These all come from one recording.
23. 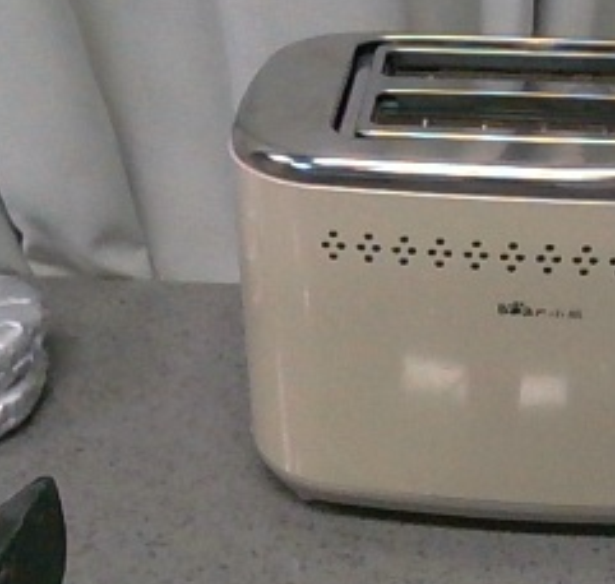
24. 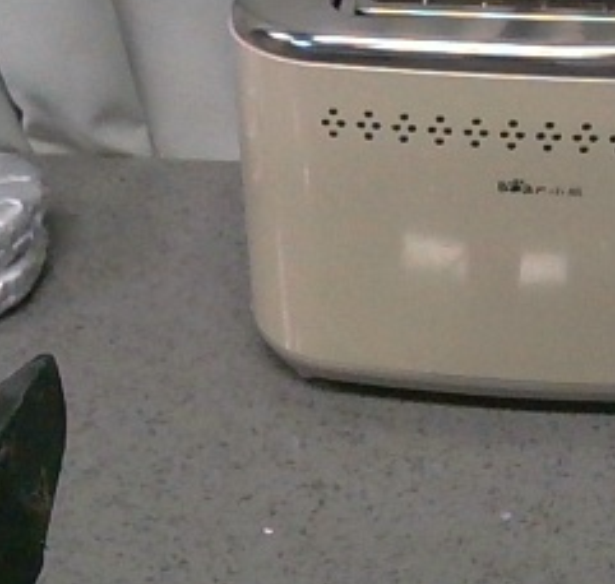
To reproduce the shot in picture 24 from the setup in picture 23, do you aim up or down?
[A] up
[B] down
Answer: B
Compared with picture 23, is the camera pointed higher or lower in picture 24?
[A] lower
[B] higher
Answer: A
